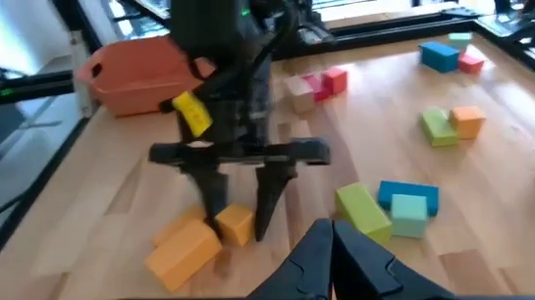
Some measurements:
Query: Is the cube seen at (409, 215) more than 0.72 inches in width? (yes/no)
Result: yes
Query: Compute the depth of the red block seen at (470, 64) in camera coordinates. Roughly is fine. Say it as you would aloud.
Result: twenty inches
